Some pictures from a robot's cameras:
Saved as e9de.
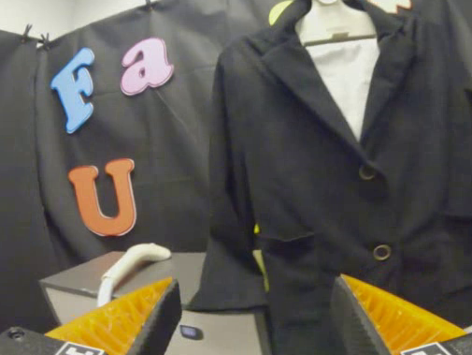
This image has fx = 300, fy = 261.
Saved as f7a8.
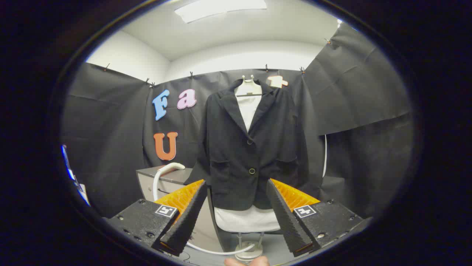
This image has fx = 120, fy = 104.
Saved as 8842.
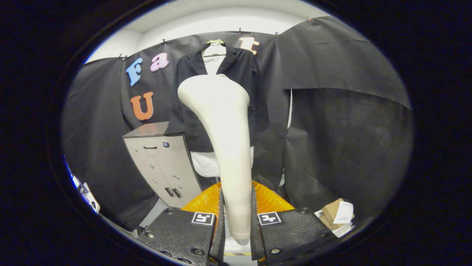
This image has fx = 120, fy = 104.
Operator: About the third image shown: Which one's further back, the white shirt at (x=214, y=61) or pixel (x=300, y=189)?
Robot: pixel (x=300, y=189)
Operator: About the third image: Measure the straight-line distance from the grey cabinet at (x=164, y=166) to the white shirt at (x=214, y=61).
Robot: approximately 30.5 inches
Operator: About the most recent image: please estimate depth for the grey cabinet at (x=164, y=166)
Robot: approximately 25.1 inches
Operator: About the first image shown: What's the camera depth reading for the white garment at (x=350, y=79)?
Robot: approximately 16.0 inches
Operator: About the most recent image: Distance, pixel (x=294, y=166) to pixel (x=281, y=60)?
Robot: approximately 45.6 inches
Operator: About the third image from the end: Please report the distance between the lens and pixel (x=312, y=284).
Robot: approximately 14.6 inches
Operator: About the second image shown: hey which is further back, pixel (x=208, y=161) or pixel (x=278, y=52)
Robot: pixel (x=278, y=52)
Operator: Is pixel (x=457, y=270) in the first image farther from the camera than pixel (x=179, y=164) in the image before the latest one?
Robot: no
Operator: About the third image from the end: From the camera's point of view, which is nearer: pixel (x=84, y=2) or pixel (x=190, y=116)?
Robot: pixel (x=190, y=116)
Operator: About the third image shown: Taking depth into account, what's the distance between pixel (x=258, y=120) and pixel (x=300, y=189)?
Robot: approximately 33.9 inches
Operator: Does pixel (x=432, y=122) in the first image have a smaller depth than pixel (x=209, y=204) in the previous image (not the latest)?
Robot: yes
